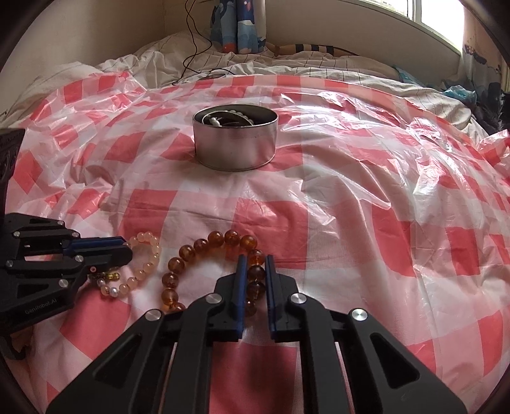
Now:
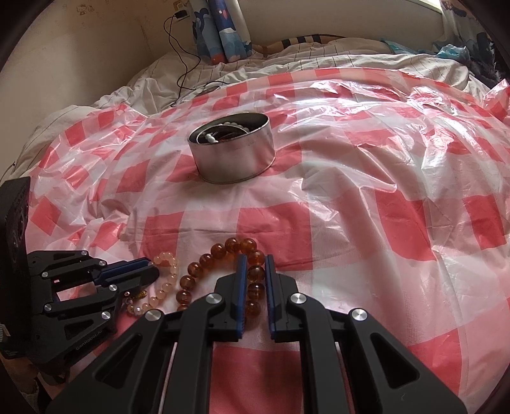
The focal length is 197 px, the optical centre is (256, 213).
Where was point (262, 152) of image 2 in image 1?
[264, 146]
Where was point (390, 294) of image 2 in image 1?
[379, 300]
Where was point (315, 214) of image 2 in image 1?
[313, 216]
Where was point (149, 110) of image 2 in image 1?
[150, 84]
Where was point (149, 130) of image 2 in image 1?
[147, 103]
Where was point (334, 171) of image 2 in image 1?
[335, 179]
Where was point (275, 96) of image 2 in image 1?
[281, 95]
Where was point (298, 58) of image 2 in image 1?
[308, 64]
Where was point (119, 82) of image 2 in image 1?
[127, 48]
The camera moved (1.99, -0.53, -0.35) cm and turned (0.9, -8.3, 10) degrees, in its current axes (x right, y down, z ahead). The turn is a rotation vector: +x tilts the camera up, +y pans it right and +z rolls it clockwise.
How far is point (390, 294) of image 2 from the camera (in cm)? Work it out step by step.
Same point in image 1: (379, 300)
Lens distortion: too large to triangulate
Depth ≈ 8.1 cm
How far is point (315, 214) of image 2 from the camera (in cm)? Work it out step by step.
Same point in image 1: (313, 216)
Lens distortion: small
Without the rotation = (313, 216) rotated by (-0.9, 8.3, -10) degrees = (345, 206)
Shift in x = 345 - 315 = 30 px
Pixels from centre = 345 - 256 = 89 px
Depth = (focal length · move right - pixels from centre · move ahead) / shift = (197 · 1.99 - 89 · (-0.35)) / 30 = (392.03 - (-31.15)) / 30 = 423.18 / 30 = 14.1 cm
